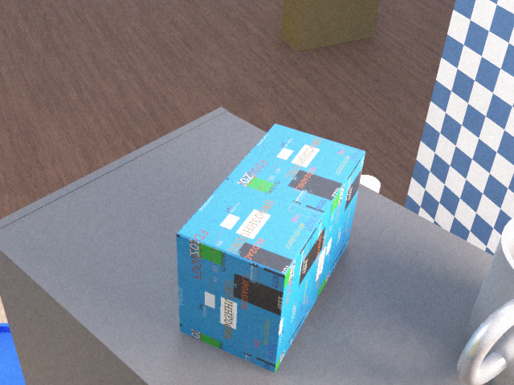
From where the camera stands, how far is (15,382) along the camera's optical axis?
2.497 ft

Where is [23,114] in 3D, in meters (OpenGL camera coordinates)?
(-0.815, 0.274, -2.307)

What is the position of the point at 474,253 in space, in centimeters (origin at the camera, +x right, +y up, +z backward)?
(14.5, -4.1, -44.0)

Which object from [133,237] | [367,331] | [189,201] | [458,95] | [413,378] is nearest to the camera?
[413,378]

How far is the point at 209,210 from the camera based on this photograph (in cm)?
34.3

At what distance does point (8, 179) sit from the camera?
202.2 centimetres

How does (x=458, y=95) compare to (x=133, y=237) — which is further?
(x=458, y=95)

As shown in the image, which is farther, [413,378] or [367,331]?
[367,331]

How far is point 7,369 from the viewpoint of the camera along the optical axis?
77.5cm

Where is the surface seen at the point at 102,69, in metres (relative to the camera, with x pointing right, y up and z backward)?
(-0.605, 0.482, -2.582)

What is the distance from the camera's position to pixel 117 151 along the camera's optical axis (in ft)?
7.09

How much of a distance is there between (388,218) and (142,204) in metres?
0.17

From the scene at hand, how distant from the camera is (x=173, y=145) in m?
0.52

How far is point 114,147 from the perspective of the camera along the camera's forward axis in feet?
7.15

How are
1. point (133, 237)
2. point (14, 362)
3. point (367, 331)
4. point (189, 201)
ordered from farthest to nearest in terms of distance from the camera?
point (14, 362), point (189, 201), point (133, 237), point (367, 331)

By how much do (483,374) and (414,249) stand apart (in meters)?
0.12

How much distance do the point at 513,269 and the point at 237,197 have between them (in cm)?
14.3

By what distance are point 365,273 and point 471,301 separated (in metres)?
0.07

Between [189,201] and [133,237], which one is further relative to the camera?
[189,201]

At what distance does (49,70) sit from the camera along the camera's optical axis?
8.387 ft

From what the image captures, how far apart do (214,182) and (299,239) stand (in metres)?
0.17

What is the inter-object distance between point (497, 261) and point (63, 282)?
25.0 cm

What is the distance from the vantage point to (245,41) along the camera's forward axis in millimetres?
2833
